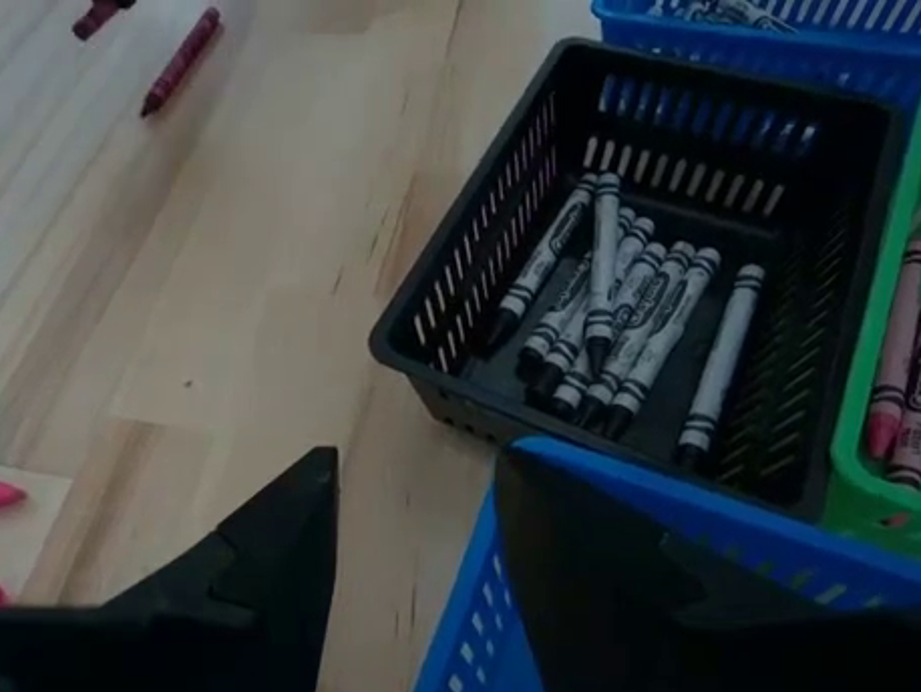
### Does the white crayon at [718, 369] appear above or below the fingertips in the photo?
Above.

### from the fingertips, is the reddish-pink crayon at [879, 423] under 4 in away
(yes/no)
No.

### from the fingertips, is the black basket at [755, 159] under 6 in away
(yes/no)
No.

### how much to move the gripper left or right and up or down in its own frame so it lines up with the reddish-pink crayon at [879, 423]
5.6 in right; 1.0 in down.

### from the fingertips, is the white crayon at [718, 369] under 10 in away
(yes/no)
Yes.

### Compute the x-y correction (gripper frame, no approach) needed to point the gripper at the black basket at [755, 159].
5.1 in right; 1.8 in up.

